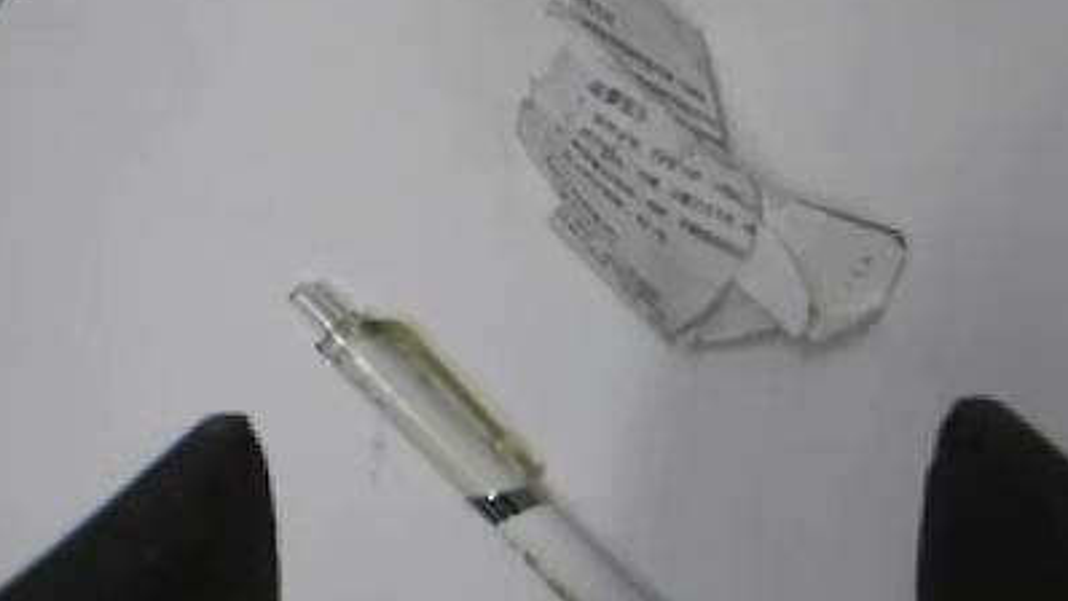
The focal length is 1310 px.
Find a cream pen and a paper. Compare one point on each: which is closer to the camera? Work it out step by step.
Cream pen: pixel (562, 554), depth ≈ 25.2 cm
Paper: pixel (666, 175), depth ≈ 22.8 cm
Comparison: 22.8 < 25.2
Answer: paper
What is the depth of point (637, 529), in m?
0.260
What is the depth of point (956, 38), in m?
0.266
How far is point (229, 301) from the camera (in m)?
0.261
